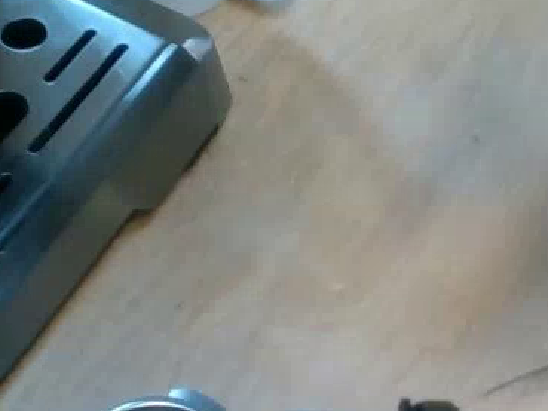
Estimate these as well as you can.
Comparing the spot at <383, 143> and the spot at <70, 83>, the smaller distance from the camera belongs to the spot at <70, 83>.
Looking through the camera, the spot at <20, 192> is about 33 cm away.
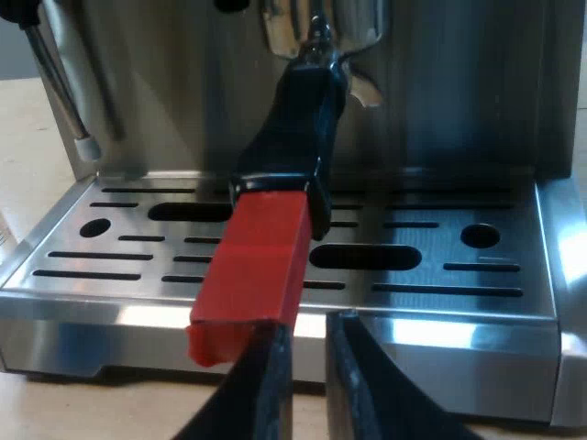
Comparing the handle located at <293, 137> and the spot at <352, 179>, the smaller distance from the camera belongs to the handle located at <293, 137>.
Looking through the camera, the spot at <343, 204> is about 32 cm away.
